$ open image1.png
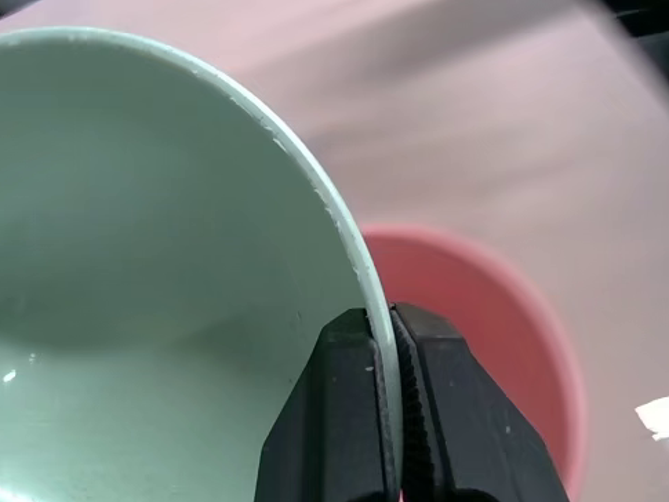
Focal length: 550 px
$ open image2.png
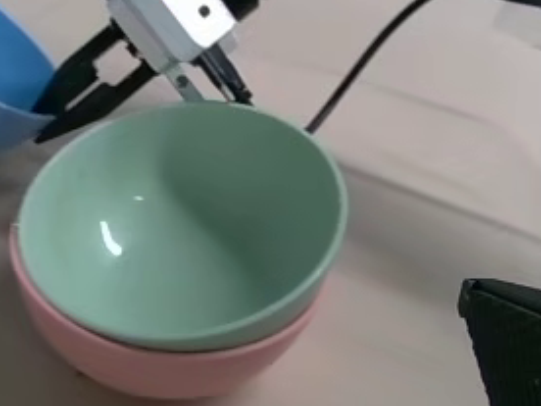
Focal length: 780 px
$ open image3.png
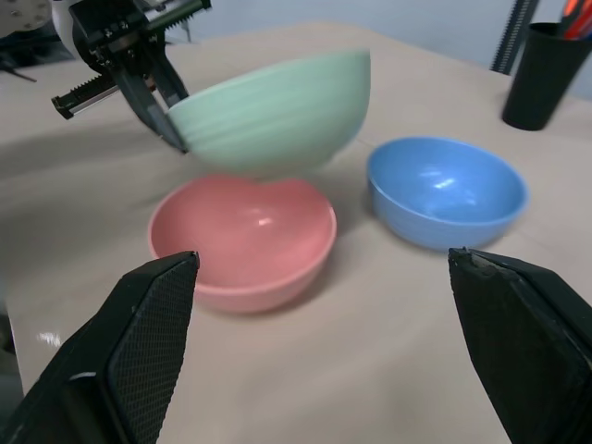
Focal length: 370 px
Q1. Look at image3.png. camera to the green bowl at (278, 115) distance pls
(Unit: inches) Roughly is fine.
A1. 7 in

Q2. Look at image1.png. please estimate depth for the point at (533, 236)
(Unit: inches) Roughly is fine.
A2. 9 in

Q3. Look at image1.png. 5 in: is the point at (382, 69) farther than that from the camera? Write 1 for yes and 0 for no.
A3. 1

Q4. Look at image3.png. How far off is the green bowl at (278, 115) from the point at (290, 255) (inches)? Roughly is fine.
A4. 5 in

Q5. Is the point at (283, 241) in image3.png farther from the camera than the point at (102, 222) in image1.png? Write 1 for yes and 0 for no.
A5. 1

